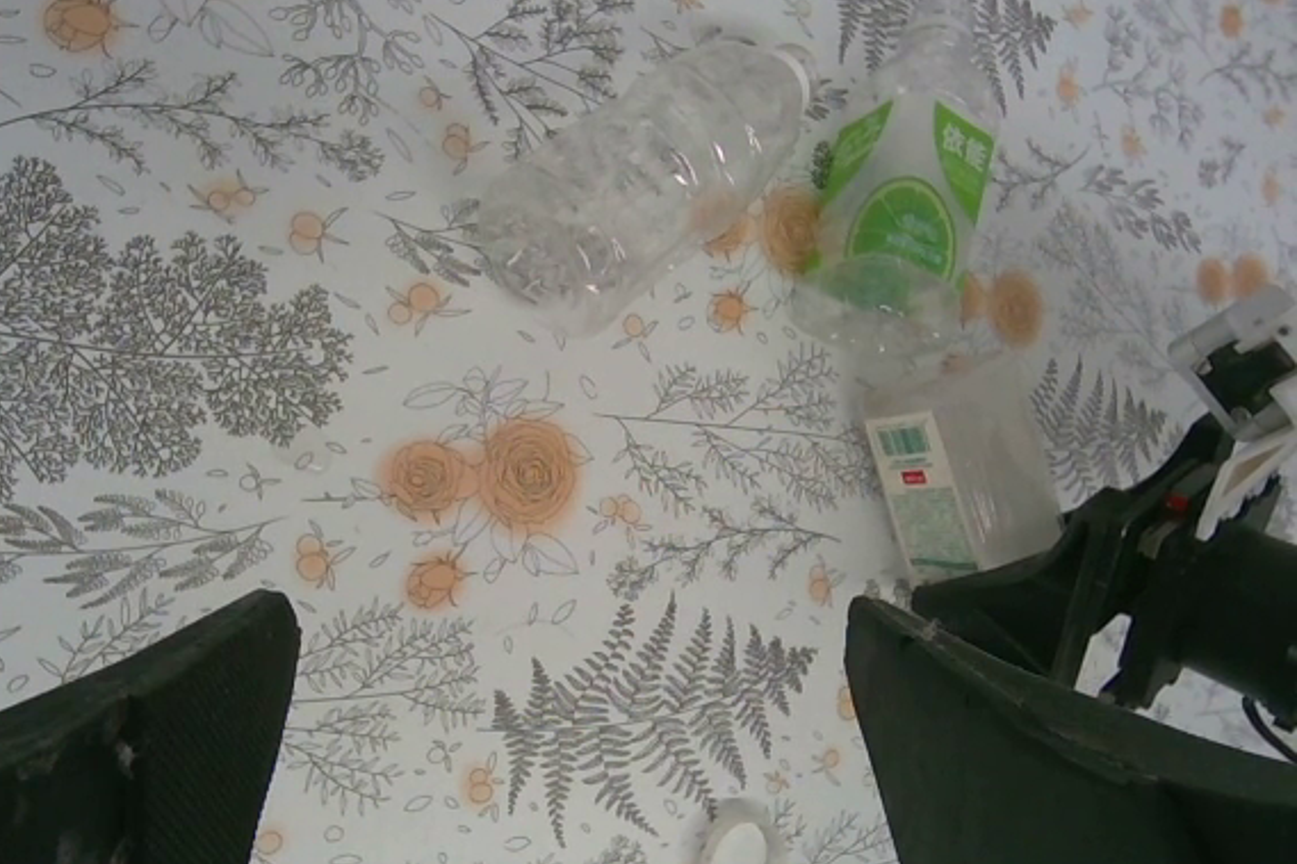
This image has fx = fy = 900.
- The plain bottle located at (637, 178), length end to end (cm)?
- 14.9 centimeters
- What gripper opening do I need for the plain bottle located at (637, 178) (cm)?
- 7.1 centimeters
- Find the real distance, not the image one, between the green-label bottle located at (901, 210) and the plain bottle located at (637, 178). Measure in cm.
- 10.9 centimeters
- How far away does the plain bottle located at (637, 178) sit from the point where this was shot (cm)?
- 36.2 centimeters
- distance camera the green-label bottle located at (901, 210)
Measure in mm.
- 363 millimeters
